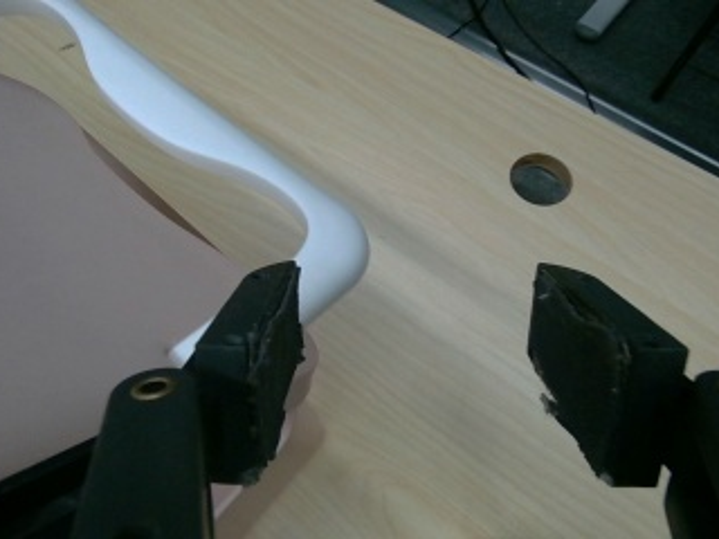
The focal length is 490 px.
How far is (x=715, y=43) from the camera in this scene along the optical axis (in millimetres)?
1226

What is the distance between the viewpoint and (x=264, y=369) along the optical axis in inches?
2.82

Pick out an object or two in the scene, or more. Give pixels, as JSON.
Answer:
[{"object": "lid", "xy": [19, 257]}]

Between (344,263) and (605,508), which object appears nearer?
(344,263)

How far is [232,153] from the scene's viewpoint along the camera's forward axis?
6.64 inches

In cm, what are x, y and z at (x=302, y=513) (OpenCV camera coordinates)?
(-3.5, 15.2, 30.4)

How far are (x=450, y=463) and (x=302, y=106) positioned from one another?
31.0 cm

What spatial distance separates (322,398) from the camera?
0.329 meters

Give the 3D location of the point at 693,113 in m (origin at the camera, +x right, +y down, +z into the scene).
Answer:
(0.809, -0.379, 1.153)

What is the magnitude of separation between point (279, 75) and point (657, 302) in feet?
1.187

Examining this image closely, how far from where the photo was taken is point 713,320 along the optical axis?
334 millimetres

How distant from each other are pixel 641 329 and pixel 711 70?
4.908ft

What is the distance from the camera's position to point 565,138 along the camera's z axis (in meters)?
0.400

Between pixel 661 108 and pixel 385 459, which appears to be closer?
pixel 385 459

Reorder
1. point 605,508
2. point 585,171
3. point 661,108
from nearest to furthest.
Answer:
point 605,508
point 585,171
point 661,108

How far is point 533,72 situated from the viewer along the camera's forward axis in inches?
48.34

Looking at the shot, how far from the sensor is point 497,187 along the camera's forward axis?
0.385m

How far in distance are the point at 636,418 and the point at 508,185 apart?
338 mm
